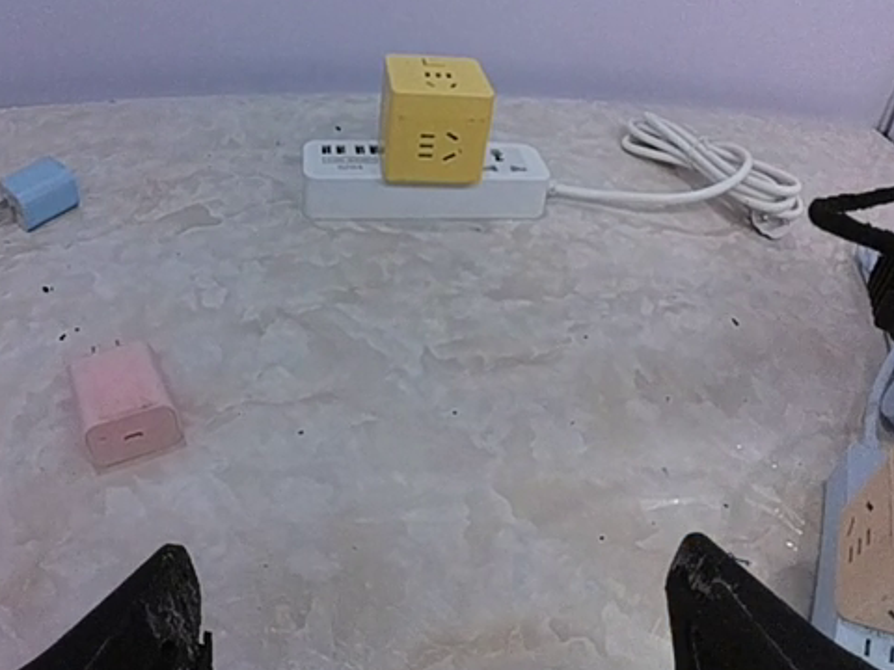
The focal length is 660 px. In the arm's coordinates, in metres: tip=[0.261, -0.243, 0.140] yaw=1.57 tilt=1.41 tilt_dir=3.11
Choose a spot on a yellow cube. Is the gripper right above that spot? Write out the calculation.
Yellow cube: pixel (436, 97)
Spot straight below the gripper: below the picture
Offset right in the picture: about 0.014 m
Offset up in the picture: about 0.293 m
Picture right, in the arm's axes = (cos(yaw), sin(yaw)) = (cos(1.57), sin(1.57)) = (0.001, 1.000)
Picture up, in the arm's axes = (-sin(yaw), cos(yaw)) = (-1.000, 0.001)
Move = offset right * picture right + offset up * picture up = 0.014 * (0.001, 1.000) + 0.293 * (-1.000, 0.001) = (-0.293, 0.014) m
Target = tip + move = (0.261, -0.243) + (-0.293, 0.014) = (-0.032, -0.229) m
Length of the move = sqrt((-0.293)^2 + 0.014^2) = 0.293 m
Lined up (within 0.02 m)? 0.293 >= 0.02, so no
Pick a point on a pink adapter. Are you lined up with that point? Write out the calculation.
Pink adapter: pixel (127, 410)
Spot straight below the gripper: below the picture
Offset right in the picture: about -0.107 m
Offset up in the picture: about 0.112 m
Picture right, in the arm's axes = (cos(yaw), sin(yaw)) = (cos(1.57), sin(1.57)) = (0.001, 1.000)
Picture up, in the arm's axes = (-sin(yaw), cos(yaw)) = (-1.000, 0.001)
Move = offset right * picture right + offset up * picture up = -0.107 * (0.001, 1.000) + 0.112 * (-1.000, 0.001) = (-0.112, -0.107) m
Target = tip + move = (0.261, -0.243) + (-0.112, -0.107) = (0.149, -0.350) m
Length of the move = sqrt((-0.112)^2 + (-0.107)^2) = 0.155 m
Lined up (within 0.02 m)? 0.155 >= 0.02, so no
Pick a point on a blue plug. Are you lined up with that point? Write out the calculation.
Blue plug: pixel (40, 190)
Spot straight below the gripper: below the picture
Offset right in the picture: about -0.227 m
Offset up in the picture: about 0.273 m
Picture right, in the arm's axes = (cos(yaw), sin(yaw)) = (cos(1.57), sin(1.57)) = (0.001, 1.000)
Picture up, in the arm's axes = (-sin(yaw), cos(yaw)) = (-1.000, 0.001)
Move = offset right * picture right + offset up * picture up = -0.227 * (0.001, 1.000) + 0.273 * (-1.000, 0.001) = (-0.273, -0.227) m
Target = tip + move = (0.261, -0.243) + (-0.273, -0.227) = (-0.012, -0.470) m
Length of the move = sqrt((-0.273)^2 + (-0.227)^2) = 0.355 m
Lined up (within 0.02 m)? 0.355 >= 0.02, so no
